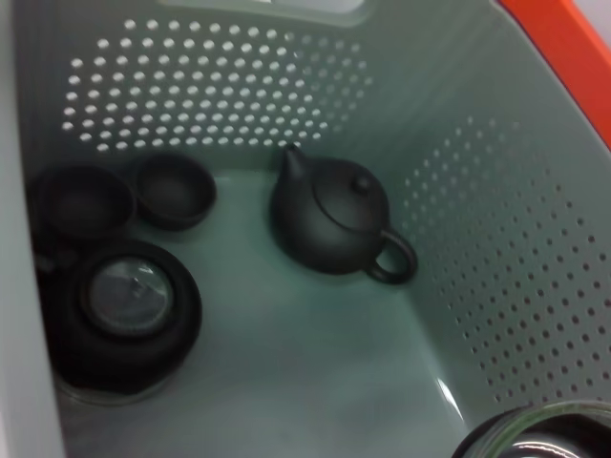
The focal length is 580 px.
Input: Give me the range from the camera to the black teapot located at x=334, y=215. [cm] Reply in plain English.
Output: The camera sees the black teapot located at x=334, y=215 at a depth of 34.6 cm.
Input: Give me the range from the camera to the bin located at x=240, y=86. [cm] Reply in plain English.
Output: The camera sees the bin located at x=240, y=86 at a depth of 32.0 cm.
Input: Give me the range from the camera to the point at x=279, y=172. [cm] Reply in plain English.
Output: The camera sees the point at x=279, y=172 at a depth of 40.1 cm.
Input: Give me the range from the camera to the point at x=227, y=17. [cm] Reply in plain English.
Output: The camera sees the point at x=227, y=17 at a depth of 27.8 cm.
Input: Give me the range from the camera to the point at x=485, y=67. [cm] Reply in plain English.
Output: The camera sees the point at x=485, y=67 at a depth of 31.8 cm.
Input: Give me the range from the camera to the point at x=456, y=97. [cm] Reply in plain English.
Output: The camera sees the point at x=456, y=97 at a depth of 33.6 cm.
